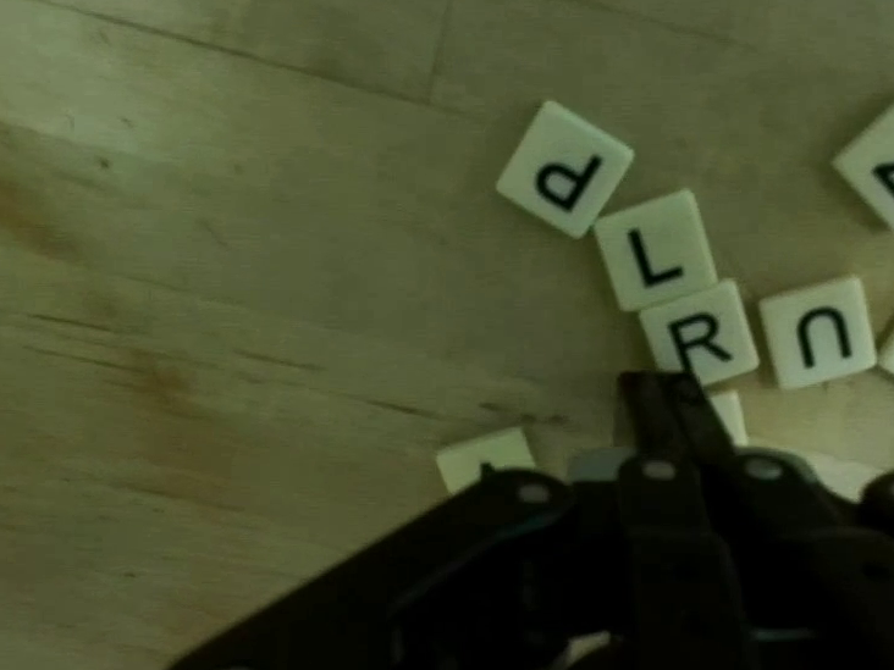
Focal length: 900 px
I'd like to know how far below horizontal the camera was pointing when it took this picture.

Approx. 70°.

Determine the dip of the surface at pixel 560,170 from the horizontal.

Approx. 0°.

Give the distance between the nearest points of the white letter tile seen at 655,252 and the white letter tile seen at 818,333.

Approx. 10 mm.

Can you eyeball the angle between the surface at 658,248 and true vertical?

Approx. 88°.

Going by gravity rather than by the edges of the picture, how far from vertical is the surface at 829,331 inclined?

Approx. 89°.

